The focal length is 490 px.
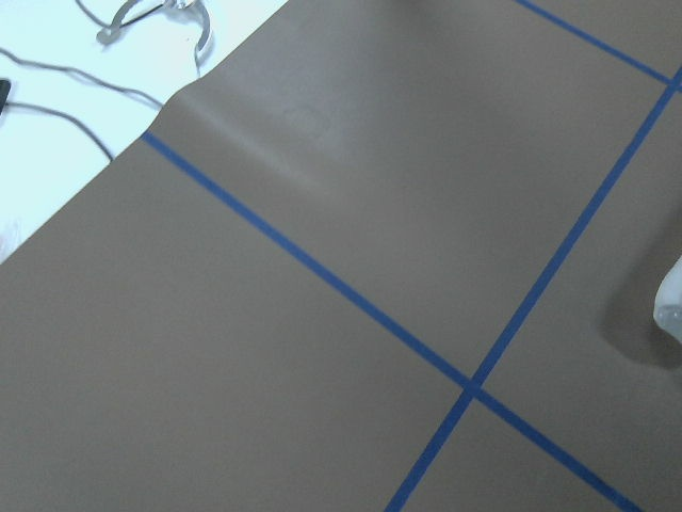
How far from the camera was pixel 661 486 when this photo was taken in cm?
39.7

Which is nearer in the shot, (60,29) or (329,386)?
(329,386)

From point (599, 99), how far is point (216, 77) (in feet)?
1.340

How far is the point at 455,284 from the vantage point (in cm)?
45.2

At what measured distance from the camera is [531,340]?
43.5cm

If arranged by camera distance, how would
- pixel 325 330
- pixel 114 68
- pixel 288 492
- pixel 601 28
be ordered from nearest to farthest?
pixel 288 492 < pixel 325 330 < pixel 601 28 < pixel 114 68

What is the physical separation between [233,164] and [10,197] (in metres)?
0.282

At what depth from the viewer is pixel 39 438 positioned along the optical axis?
39.6cm

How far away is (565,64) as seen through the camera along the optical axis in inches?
21.34

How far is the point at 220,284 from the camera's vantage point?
1.460ft

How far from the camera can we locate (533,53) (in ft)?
1.793

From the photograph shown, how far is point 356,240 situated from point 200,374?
0.182m

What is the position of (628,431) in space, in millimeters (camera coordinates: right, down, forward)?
(239, 144, 411)

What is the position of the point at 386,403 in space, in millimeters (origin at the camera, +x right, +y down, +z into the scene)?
(38, 122, 413)

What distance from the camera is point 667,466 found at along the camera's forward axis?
402 millimetres

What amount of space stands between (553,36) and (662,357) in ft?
1.184

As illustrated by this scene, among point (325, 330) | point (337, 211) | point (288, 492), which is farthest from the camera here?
point (337, 211)

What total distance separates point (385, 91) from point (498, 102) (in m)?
0.120

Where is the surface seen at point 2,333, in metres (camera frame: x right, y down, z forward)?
(-0.292, 0.065, 0.424)

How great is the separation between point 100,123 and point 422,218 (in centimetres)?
41.2

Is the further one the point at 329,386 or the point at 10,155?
the point at 10,155

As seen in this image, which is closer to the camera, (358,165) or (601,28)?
(358,165)

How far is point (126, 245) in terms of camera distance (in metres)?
0.456
